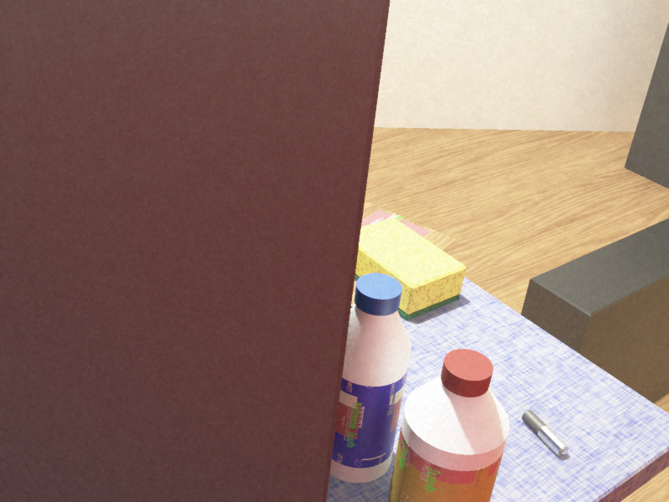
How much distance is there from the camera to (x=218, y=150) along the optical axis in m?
0.341

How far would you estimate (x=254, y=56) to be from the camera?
1.059ft

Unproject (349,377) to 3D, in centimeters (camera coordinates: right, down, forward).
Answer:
(1.0, 8.4, 54.7)

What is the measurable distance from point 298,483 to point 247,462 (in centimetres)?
3.5

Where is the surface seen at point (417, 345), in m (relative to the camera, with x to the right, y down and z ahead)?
(0.074, 0.084, 0.737)

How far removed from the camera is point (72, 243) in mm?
351

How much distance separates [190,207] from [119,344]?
79 millimetres

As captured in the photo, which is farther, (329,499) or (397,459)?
(329,499)

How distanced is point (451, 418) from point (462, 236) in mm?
2272

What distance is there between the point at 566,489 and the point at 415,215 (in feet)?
7.362

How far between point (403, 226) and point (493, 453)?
1.204 feet

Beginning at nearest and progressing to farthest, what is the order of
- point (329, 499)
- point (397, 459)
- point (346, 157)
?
1. point (346, 157)
2. point (397, 459)
3. point (329, 499)

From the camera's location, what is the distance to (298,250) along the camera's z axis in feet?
1.229

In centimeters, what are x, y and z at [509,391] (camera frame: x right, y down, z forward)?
(14.7, 11.8, 69.5)

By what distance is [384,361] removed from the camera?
1.769 feet

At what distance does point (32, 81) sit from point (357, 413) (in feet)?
1.079

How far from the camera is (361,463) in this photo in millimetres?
583

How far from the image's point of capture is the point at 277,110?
336 millimetres

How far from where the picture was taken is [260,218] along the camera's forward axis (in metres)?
0.362

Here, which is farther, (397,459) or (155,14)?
(397,459)

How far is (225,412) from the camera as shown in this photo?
418 mm

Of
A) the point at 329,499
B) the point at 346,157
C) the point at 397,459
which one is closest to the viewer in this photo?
the point at 346,157
